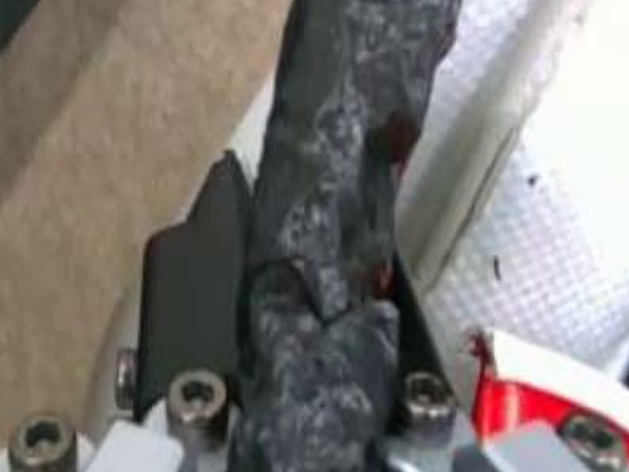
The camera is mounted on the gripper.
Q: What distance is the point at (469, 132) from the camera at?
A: 19.0 cm.
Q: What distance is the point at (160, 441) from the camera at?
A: 8.9 cm.
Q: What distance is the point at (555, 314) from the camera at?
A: 20.8 cm.
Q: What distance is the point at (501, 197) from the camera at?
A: 19.7 cm.
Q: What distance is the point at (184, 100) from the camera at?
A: 60.2 cm.
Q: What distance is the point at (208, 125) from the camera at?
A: 60.4 cm.
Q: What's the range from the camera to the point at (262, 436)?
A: 9.3 cm.
